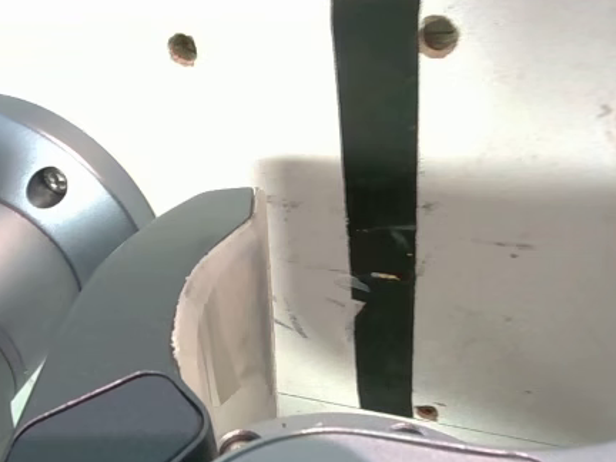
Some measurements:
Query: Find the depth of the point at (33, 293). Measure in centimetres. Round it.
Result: Depth: 17 centimetres.
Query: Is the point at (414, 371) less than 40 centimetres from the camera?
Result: yes
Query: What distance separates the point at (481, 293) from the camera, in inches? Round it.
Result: Somewhere near 7 inches.
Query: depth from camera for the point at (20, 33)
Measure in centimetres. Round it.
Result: I'd say 16 centimetres.
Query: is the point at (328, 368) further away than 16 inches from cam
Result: no
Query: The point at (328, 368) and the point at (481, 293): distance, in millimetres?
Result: About 68 millimetres apart.
